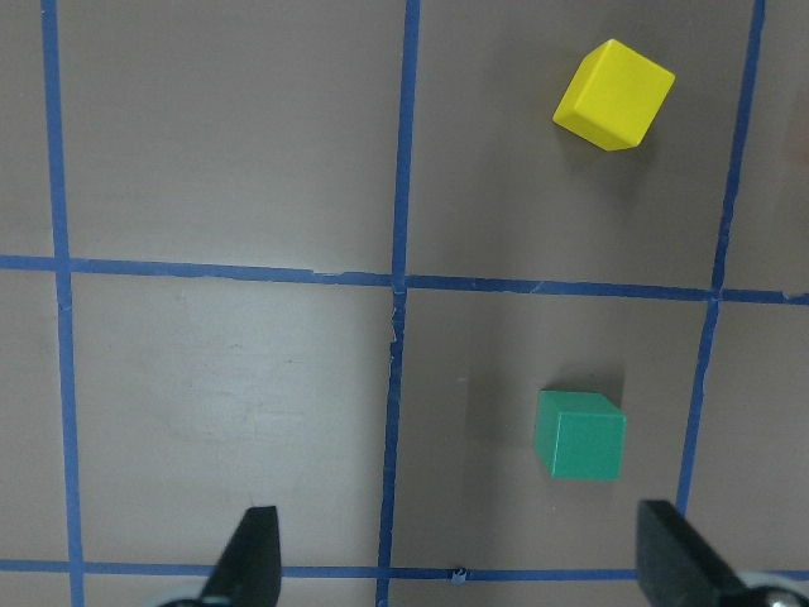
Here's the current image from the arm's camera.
**Question:** distance from fingertips to the green cube (cm)? Format: JSON
**Answer:** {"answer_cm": 27.1}

